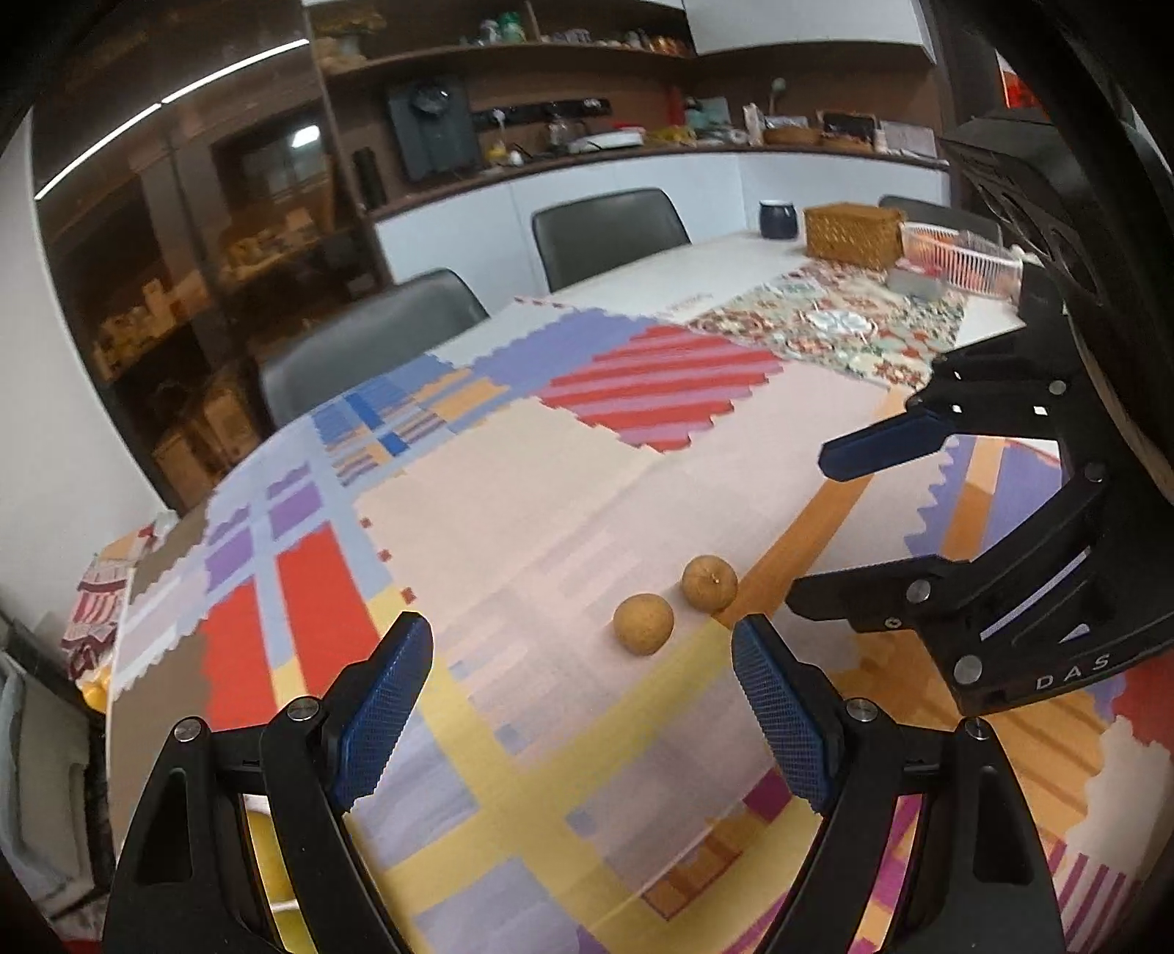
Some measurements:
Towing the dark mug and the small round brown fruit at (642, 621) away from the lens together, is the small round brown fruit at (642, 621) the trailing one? Yes
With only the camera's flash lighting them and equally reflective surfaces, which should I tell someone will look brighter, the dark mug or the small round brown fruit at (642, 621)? The small round brown fruit
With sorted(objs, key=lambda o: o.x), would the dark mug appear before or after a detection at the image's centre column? After
